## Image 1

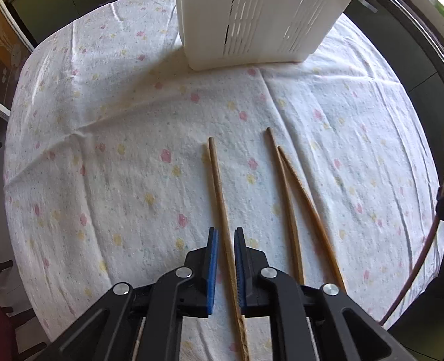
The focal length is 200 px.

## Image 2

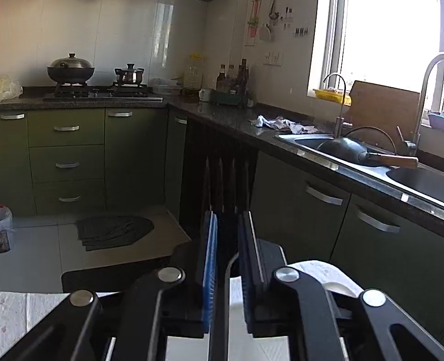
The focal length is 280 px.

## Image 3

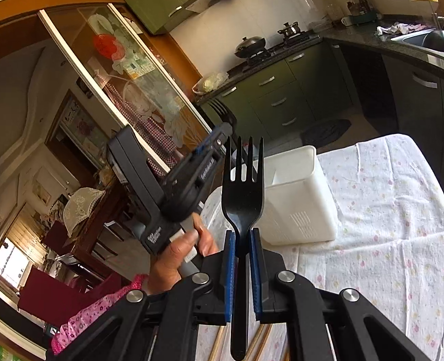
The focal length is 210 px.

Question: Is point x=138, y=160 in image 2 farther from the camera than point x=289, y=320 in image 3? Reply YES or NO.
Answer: YES

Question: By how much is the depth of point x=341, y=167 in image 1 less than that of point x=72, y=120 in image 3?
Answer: 277.4 cm

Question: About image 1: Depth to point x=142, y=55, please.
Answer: 16.6 cm

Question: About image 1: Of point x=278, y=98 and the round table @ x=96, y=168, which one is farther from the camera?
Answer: point x=278, y=98

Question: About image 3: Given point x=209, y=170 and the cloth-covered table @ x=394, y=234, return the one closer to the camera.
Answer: point x=209, y=170

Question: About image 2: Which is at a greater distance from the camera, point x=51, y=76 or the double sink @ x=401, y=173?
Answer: point x=51, y=76

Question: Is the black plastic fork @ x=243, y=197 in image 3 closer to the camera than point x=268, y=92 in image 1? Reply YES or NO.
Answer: YES

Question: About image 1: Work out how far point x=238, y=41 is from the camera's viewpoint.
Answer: 13.6 cm

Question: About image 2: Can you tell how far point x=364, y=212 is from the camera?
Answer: 64.3 cm

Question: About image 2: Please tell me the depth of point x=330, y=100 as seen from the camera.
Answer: 133.5 cm

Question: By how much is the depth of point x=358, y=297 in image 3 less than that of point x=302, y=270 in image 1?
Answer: 8.1 cm

